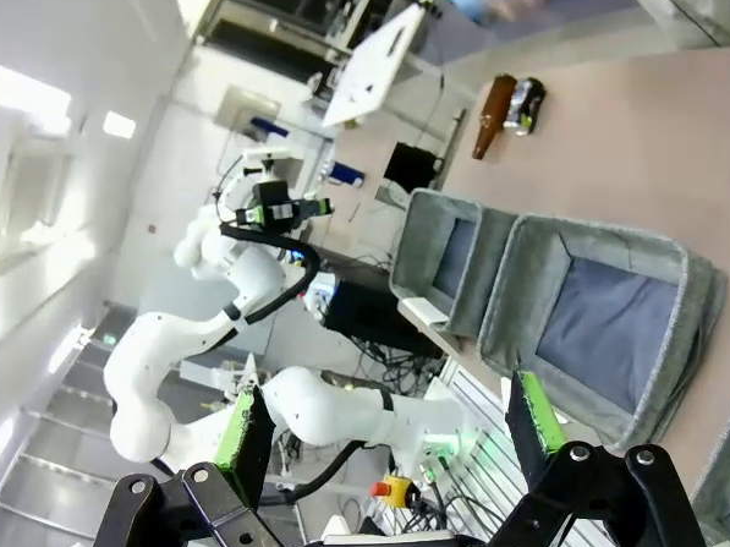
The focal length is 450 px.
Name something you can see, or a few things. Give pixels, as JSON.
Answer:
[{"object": "ceiling light", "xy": [18, 87]}]

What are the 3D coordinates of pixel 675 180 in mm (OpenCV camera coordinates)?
(431, -133, 508)

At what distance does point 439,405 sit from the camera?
835mm

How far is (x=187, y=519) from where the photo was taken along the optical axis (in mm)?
88

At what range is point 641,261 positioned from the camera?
19.15 inches

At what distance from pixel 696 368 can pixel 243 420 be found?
1.663 ft

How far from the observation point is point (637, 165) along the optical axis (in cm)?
58.8

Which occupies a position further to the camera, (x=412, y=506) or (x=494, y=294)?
(x=412, y=506)

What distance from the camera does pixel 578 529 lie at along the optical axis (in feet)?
1.580

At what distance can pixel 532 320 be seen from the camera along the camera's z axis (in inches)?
24.33

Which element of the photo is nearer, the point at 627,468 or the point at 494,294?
the point at 627,468

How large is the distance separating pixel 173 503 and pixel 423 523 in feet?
2.791

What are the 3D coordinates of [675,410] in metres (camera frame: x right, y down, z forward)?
(0.356, 0.154, 0.408)

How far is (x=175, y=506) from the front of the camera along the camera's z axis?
0.287 feet

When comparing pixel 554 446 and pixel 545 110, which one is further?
pixel 545 110

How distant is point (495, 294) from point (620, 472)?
52.7cm

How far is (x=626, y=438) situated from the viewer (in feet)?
1.209

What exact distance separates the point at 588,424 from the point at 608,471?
449mm
